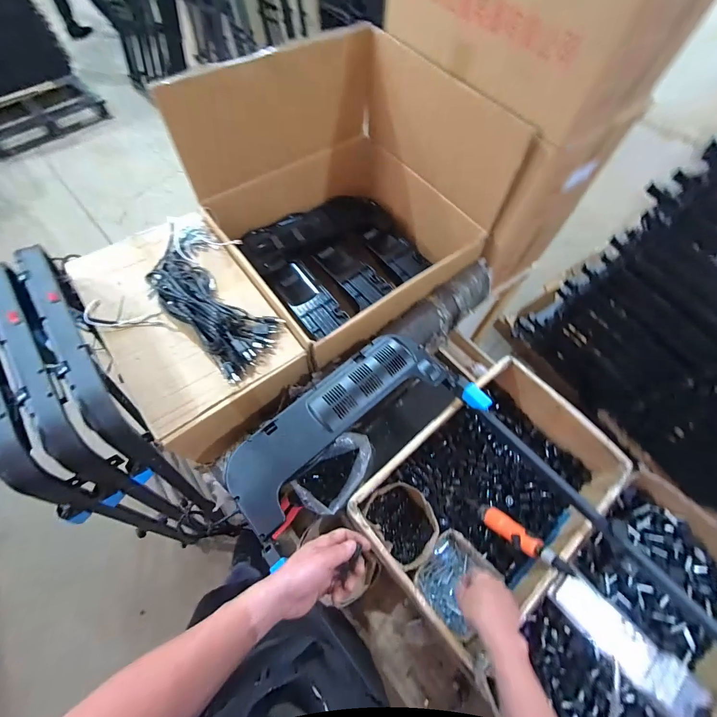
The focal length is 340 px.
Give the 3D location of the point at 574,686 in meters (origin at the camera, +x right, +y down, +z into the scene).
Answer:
(0.410, 0.620, 0.640)

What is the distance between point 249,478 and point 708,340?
1537mm

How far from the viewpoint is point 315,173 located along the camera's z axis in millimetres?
1046

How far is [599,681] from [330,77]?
1474mm

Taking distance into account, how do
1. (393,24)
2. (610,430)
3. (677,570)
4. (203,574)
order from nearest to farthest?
(677,570)
(393,24)
(203,574)
(610,430)

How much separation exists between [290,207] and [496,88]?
616 millimetres

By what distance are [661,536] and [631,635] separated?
0.716 feet

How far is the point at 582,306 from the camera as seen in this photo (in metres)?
1.49

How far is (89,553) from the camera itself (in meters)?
1.28

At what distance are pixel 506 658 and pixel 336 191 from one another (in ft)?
3.92

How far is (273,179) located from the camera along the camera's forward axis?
3.215 ft

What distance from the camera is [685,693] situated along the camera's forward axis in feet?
1.92

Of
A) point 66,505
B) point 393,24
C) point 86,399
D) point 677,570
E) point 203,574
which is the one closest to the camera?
point 86,399

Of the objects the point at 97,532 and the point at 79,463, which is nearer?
the point at 79,463

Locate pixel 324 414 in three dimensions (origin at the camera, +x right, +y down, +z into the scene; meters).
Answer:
(-0.068, 0.113, 0.678)

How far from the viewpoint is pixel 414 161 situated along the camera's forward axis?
998 millimetres

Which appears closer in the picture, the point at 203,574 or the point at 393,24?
the point at 393,24

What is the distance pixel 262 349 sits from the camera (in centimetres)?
73.0

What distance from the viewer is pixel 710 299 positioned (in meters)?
1.07

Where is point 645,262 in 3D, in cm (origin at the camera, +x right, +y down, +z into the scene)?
(101.6, -34.1, 119.7)

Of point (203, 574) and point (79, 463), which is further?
point (203, 574)

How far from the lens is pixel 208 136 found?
837 mm

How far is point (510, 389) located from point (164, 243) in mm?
974
